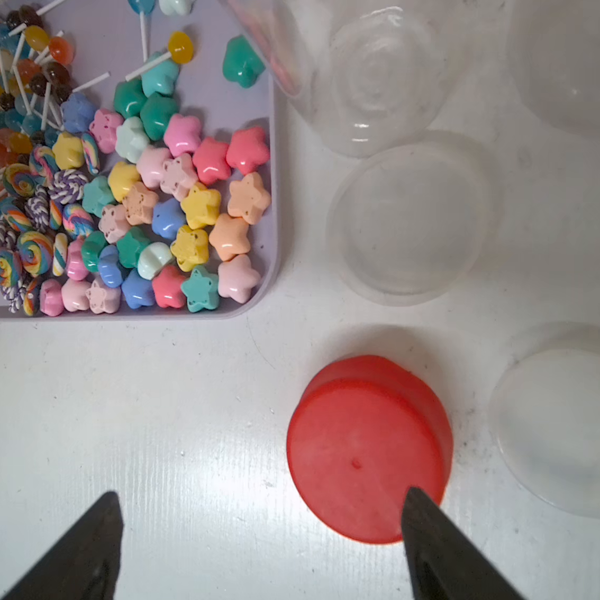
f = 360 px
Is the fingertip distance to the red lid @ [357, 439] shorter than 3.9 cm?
Nope.
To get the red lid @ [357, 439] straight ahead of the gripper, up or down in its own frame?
Down.
